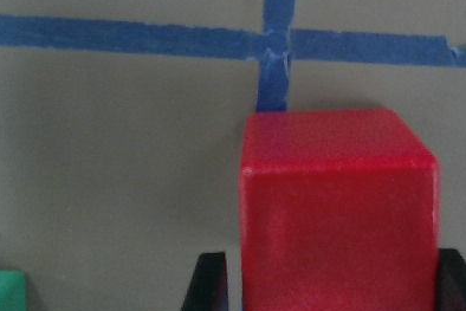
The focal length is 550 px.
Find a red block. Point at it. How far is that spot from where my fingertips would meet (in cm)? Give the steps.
Where the fingertips would meet: pixel (325, 278), depth ≈ 16.0 cm
Red block: pixel (340, 186), depth ≈ 13.3 cm
Forward = object depth − fingertip depth = 13.3 − 16.0 = -2.7 cm
Right of the fingertips ≈ 0.1 cm
Down from the fingertips ≈ -3.3 cm
Total distance = √(forward² + right² + down²) = √((-2.7)² + 0.1² + (-3.3)²) = 4.3 cm
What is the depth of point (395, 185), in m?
0.133
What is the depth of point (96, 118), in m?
0.178
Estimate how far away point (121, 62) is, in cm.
17.4
